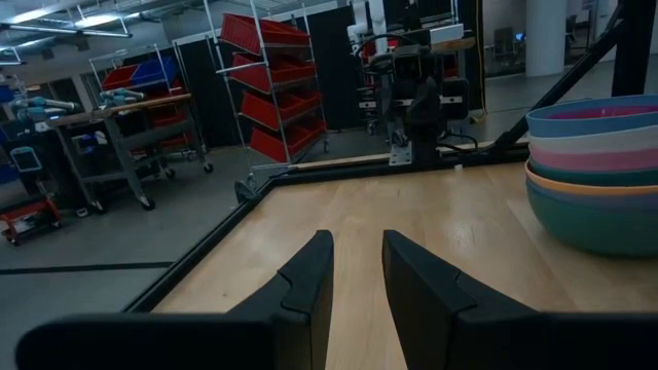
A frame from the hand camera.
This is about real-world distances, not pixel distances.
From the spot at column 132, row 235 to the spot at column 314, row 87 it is 217cm.
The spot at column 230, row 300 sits 40cm from the camera.
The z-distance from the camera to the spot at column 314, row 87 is 348cm.
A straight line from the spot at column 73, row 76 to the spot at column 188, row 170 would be 237cm long.
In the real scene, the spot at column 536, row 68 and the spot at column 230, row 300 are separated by 512cm, point to point.
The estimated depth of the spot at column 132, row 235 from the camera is 249cm.
